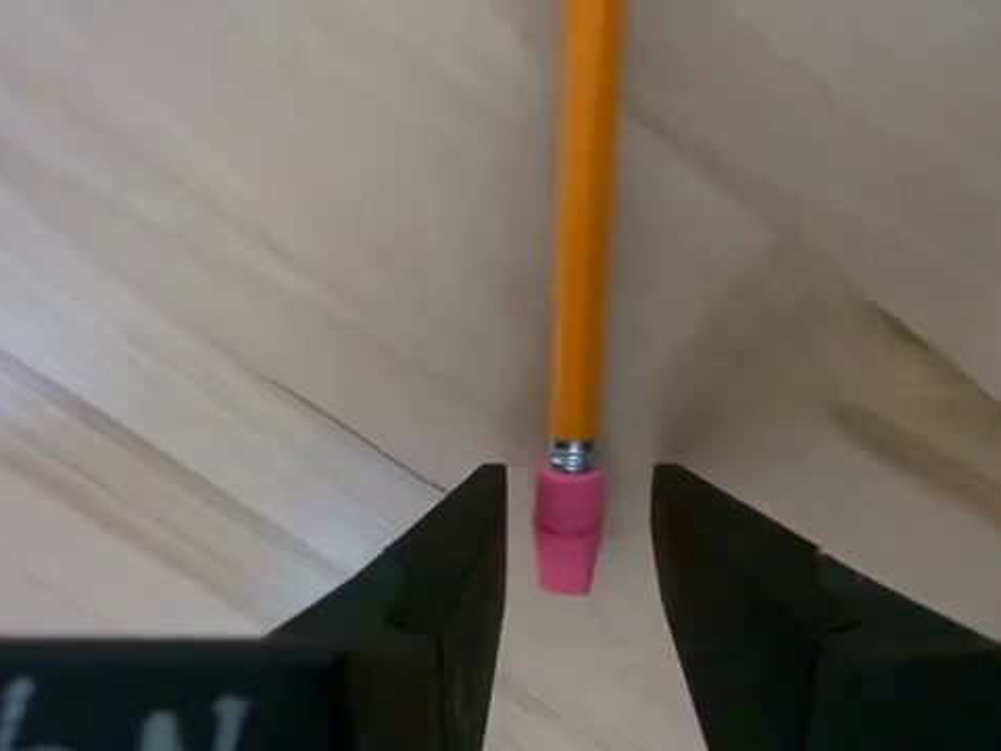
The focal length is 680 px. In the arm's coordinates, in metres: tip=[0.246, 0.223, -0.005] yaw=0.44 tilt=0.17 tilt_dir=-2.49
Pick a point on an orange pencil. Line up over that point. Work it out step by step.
Orange pencil: pixel (572, 480)
Where the gripper would land: (591, 491)
Gap right in the picture ≈ -0.003 m
Gap up in the picture ≈ 0.003 m
Picture right, in the arm's axes = (cos(yaw), sin(yaw)) = (cos(0.44), sin(0.44)) = (0.905, 0.426)
Picture up, in the arm's axes = (-sin(yaw), cos(yaw)) = (-0.426, 0.905)
Move = gap right × picture right + gap up × picture up = -0.003 × (0.905, 0.426) + 0.003 × (-0.426, 0.905) = (-0.004, 0.001) m
New position = tip + move = (0.246, 0.223) + (-0.004, 0.001) = (0.242, 0.224) m
Length of the move = √((-0.004)² + 0.001²) = 0.004 m
Already lined up (within 0.02 m)? 0.004 < 0.02, so yes
